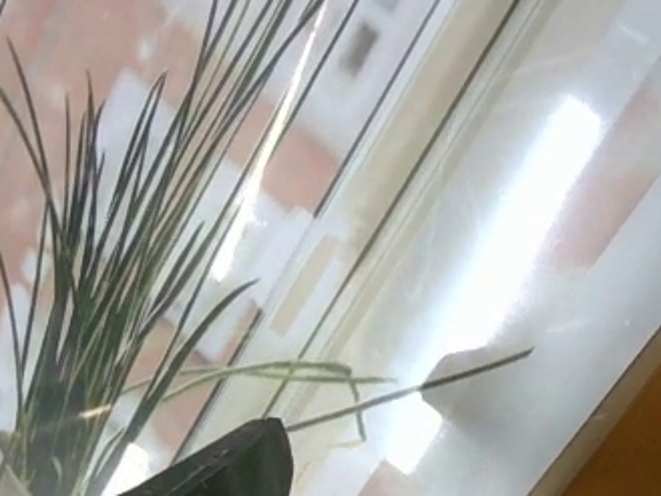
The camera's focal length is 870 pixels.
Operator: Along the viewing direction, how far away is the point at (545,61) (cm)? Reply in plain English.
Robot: Looks like 15.2 cm.
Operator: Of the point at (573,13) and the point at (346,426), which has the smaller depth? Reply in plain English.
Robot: The point at (573,13) is the nearer one.
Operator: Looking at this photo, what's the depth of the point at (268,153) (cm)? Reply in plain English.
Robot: Looks like 18.9 cm.
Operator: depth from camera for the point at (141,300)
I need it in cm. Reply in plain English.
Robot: About 21.4 cm from the camera.
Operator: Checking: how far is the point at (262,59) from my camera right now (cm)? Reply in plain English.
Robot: I'd estimate 18.7 cm.
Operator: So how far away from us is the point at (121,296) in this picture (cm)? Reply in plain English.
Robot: It's about 21.7 cm away.
